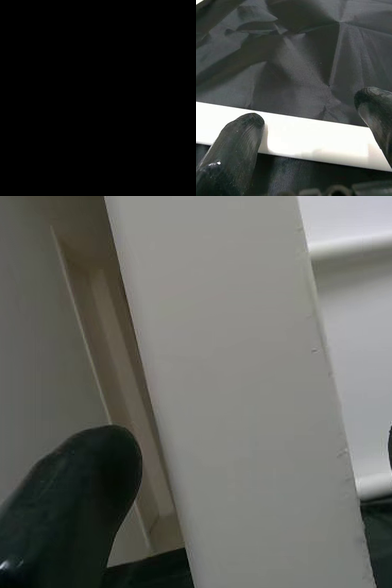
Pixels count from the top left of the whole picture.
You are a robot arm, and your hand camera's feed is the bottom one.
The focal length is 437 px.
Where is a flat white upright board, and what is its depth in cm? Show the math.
Pixel: (227, 377)
Endpoints: (153, 404), (330, 367)
Span in the image = sqrt((330 - 153)**2 + (404 - 367)**2) = 181 px
Physical span ~ 4.6 cm
Distance = focal length * physical span / span in the image = 437 * 4.6 / 181 = 11.1 cm
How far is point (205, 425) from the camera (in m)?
0.112
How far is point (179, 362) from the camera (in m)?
0.110
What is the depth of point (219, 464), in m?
0.113
